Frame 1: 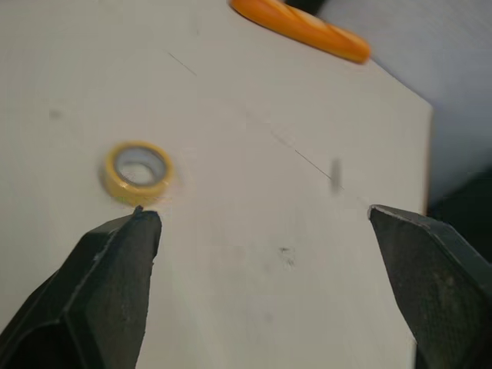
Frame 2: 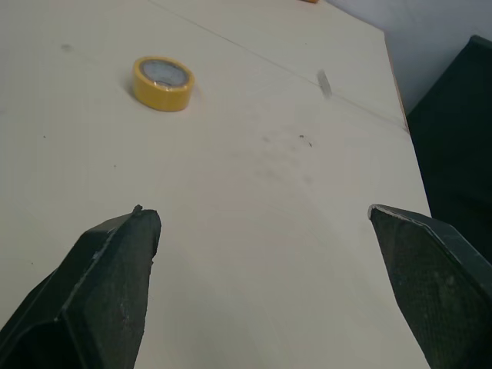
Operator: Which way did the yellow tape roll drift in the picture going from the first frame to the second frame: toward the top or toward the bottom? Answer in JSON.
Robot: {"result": "toward the top"}
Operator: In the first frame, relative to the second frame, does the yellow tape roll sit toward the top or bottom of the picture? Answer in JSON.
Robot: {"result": "bottom"}
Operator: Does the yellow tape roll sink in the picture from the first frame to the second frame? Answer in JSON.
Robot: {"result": "no"}
